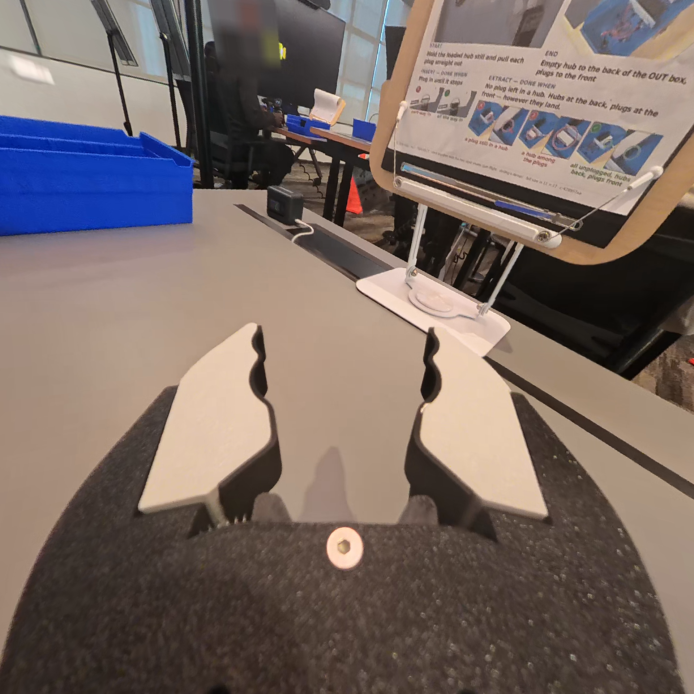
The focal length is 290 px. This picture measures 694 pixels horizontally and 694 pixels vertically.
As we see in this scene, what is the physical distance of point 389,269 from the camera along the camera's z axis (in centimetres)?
56.0

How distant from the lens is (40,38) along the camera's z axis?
3076mm

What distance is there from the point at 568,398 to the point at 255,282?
440mm

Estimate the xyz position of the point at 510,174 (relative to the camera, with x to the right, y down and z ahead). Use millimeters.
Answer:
(179, -189, 318)

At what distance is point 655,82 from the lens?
24.6 cm

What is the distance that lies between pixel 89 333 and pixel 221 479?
0.314 metres

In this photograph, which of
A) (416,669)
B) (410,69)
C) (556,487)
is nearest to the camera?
(416,669)

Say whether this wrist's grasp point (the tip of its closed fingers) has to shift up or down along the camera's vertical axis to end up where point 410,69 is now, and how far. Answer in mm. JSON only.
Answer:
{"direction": "up", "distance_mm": 334}

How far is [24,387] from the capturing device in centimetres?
22.7

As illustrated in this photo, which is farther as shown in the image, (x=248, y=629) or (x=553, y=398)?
(x=553, y=398)

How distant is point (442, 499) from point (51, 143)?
761 millimetres

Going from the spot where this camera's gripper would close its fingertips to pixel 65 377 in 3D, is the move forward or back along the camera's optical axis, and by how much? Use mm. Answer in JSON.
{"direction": "forward", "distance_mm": 97}

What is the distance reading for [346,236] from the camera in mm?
659

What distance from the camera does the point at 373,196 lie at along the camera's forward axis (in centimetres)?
278.6

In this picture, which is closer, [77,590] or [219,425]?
[77,590]

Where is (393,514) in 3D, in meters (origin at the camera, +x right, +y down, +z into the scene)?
(0.033, 0.121, 0.210)

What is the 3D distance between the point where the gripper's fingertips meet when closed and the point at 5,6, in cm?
543.5

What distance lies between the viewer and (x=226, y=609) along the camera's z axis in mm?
42

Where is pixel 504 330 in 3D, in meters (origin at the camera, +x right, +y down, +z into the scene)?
(0.247, -0.026, 0.457)

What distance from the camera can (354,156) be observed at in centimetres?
202.6

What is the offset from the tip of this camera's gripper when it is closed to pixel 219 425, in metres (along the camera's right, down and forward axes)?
(-0.033, 0.030, -0.068)

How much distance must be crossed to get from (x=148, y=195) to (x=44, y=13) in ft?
16.347

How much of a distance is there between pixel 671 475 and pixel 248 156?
2.644 metres

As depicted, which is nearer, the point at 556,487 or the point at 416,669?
the point at 416,669

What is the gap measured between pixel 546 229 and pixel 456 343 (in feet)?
0.930

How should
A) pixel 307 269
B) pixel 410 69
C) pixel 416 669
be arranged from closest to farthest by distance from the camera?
pixel 416 669 → pixel 410 69 → pixel 307 269

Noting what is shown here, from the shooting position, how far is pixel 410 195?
0.397 metres
